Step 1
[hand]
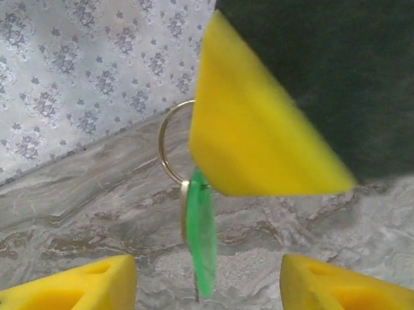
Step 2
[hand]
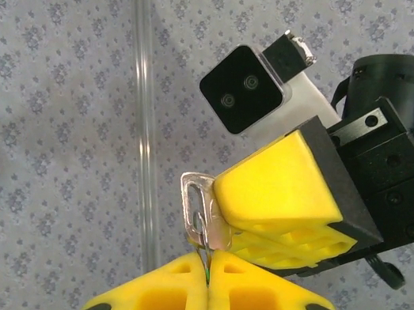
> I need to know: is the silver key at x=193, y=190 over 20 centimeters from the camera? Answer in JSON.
{"result": false}
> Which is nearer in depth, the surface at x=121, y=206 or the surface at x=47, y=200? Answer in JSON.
{"result": "surface at x=47, y=200"}
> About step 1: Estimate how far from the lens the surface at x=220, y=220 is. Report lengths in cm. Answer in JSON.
{"result_cm": 44}
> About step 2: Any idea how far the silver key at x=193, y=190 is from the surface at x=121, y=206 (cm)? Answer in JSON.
{"result_cm": 80}
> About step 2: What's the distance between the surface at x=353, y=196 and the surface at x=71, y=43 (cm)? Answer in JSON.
{"result_cm": 74}
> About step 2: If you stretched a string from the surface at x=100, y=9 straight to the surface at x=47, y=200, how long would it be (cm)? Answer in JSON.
{"result_cm": 49}
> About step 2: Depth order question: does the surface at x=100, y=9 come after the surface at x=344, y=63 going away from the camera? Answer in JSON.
{"result": true}
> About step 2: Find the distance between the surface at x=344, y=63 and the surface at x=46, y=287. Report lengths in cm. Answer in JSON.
{"result_cm": 80}
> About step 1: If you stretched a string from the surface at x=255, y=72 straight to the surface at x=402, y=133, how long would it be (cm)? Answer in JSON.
{"result_cm": 2}
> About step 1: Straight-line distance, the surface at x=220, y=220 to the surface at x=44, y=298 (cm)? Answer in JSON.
{"result_cm": 38}
